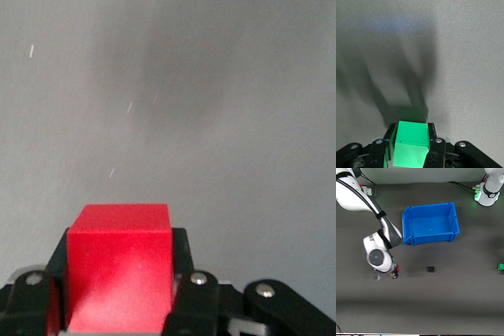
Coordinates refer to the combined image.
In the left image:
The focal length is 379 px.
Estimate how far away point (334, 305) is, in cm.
27.7
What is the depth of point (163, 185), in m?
0.252
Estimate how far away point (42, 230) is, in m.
0.251
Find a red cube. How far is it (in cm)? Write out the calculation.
Pixel: (118, 270)
Edge pixels: (65, 268), (173, 268)
Size in the image = 173 - 65 = 108 px
Actual size ≈ 3.6 cm
Depth = focal length · actual size / size in the image = 379 · 3.6 / 108 = 12.6 cm
